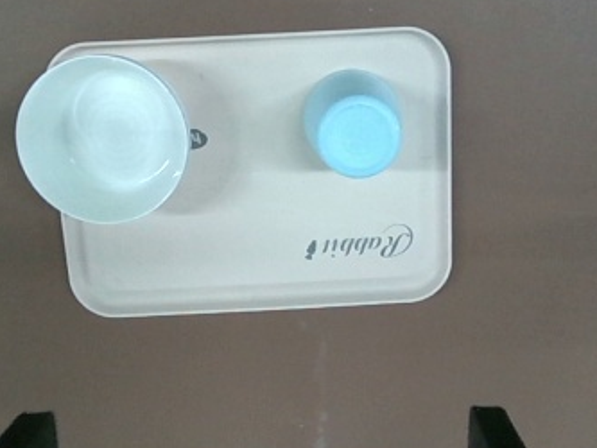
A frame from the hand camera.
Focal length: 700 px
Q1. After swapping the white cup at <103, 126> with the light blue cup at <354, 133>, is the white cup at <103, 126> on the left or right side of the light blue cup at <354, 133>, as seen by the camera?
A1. right

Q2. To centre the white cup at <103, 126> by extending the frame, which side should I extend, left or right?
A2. left

